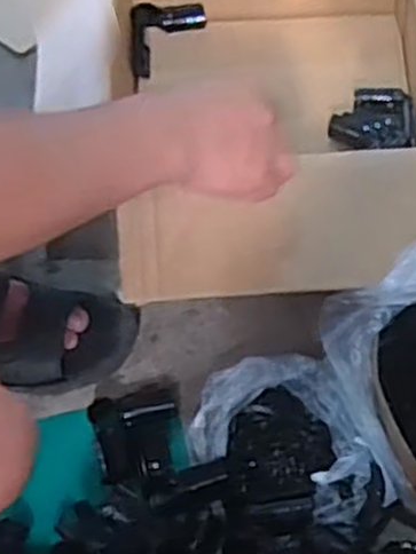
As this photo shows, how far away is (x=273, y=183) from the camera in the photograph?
0.698 metres

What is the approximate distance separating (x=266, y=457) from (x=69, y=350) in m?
0.231

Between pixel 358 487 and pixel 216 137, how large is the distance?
325mm

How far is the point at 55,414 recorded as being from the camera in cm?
84.7

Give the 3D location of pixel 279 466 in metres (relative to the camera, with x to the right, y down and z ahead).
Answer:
(0.067, 0.181, 0.790)

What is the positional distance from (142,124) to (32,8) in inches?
24.67

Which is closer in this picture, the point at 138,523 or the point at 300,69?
the point at 138,523

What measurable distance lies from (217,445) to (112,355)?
15.5cm

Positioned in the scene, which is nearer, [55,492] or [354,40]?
[55,492]

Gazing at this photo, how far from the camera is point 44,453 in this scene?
827 mm

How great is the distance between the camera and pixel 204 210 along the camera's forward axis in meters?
0.814

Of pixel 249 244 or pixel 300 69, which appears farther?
pixel 300 69

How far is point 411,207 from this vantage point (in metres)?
0.796

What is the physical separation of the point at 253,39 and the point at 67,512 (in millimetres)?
583

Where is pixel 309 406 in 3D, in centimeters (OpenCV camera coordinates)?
(9.7, 12.4, 79.7)

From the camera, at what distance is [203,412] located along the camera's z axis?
2.642ft

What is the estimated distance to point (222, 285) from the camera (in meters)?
0.803

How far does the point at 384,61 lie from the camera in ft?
3.316

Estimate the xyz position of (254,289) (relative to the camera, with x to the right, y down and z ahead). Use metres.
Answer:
(0.044, 0.012, 0.800)

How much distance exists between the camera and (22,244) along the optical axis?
0.539 meters

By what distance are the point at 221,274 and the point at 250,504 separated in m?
0.216
